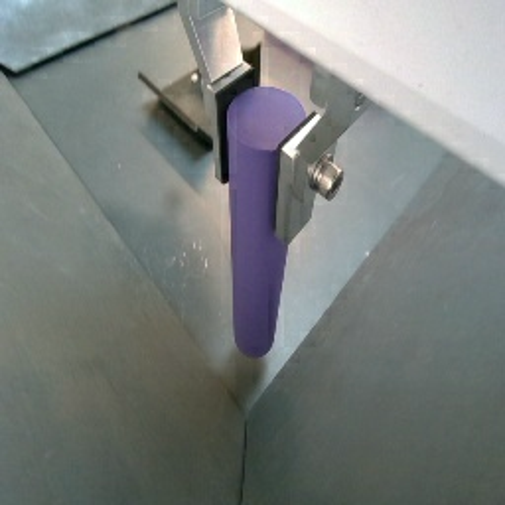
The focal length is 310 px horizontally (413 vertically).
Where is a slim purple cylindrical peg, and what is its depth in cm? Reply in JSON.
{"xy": [261, 119], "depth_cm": 12.3}
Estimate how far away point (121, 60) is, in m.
0.478
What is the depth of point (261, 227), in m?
0.144
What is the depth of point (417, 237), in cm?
27.4
